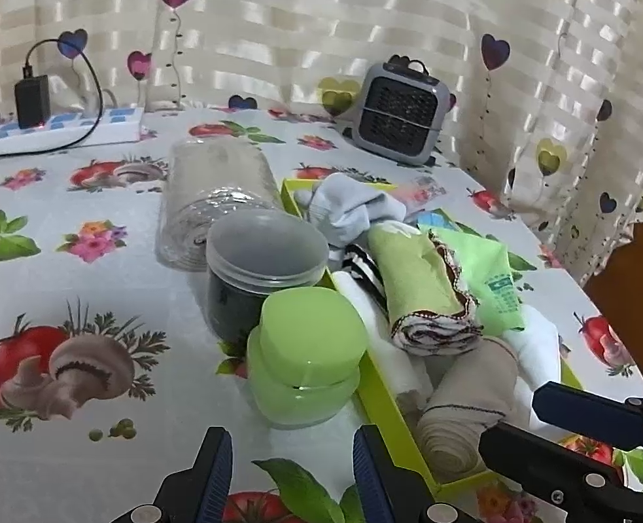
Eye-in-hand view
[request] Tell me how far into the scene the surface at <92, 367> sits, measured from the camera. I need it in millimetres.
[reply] 199 millimeters
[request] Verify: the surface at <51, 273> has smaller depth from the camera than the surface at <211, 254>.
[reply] nope
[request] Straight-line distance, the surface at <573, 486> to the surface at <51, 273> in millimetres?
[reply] 326 millimeters
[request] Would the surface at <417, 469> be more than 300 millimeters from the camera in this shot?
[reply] nope
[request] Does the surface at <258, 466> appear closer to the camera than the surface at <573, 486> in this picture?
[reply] nope
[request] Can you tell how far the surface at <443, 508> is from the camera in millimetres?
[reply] 72 millimeters
